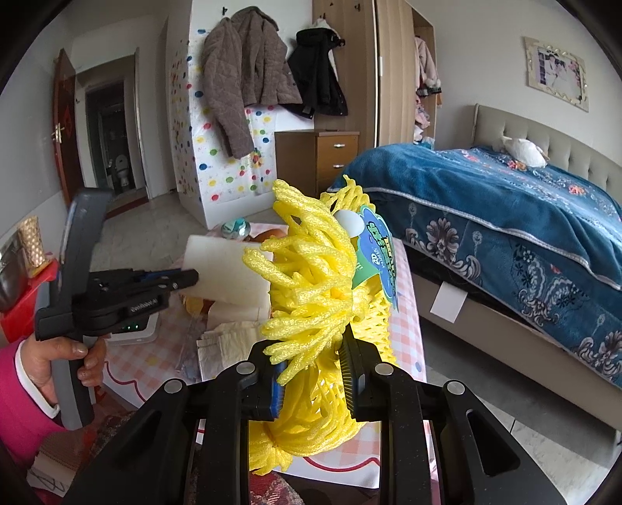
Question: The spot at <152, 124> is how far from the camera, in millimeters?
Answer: 1996

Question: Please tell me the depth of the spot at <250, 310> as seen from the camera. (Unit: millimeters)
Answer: 253

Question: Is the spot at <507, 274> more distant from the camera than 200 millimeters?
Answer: Yes

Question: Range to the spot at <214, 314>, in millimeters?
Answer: 262

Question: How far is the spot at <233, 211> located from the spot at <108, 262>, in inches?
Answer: 39.8

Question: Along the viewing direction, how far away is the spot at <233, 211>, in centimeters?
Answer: 157.8

